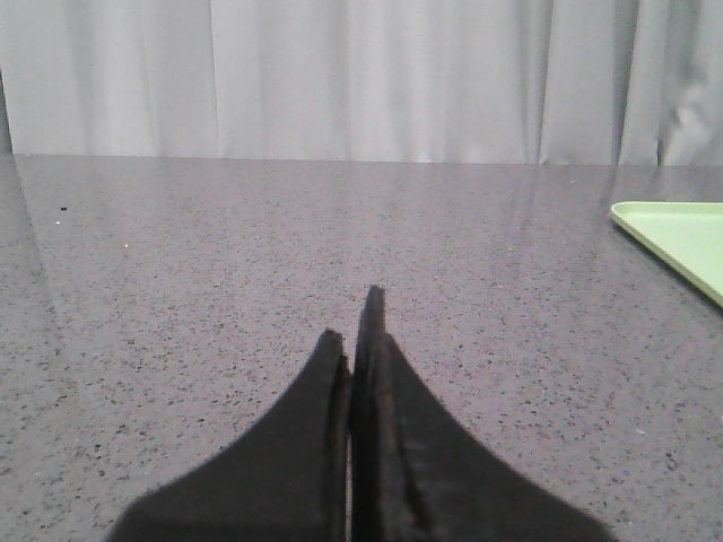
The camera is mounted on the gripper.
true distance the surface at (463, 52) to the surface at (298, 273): 46.2 centimeters
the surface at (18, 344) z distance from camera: 31.4 centimeters
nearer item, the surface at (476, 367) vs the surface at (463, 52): the surface at (476, 367)
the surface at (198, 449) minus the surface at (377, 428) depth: 15.1 centimeters
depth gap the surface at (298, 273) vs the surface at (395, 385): 31.8 centimeters
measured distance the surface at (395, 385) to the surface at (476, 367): 21.5 centimeters
